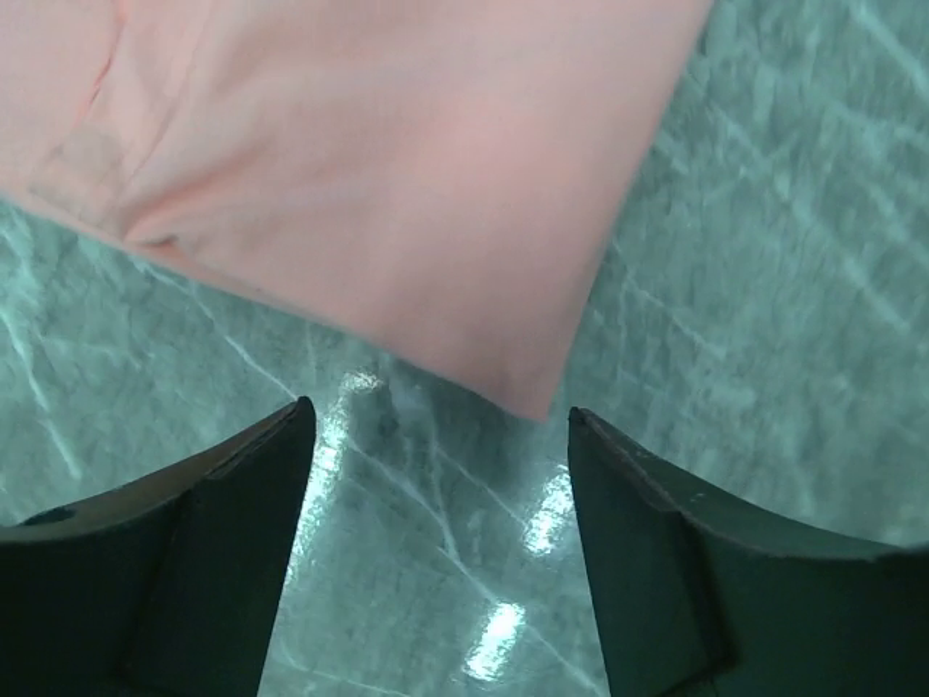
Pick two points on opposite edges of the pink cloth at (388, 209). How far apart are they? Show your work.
Physical size ≈ 22.8 cm
Edge pixels: (31, 209), (617, 209)
Apparent size = 617 - 31 = 586 px
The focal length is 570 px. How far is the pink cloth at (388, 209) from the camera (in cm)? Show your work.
Distance = focal length * physical size / apparent size = 570 * 22.8 / 586 = 22.2 cm
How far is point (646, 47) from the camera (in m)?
0.22
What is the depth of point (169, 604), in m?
0.08
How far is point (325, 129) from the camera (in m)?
0.22
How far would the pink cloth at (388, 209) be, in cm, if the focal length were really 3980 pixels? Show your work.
Distance = focal length * physical size / apparent size = 3980 * 22.8 / 586 = 154.9 cm
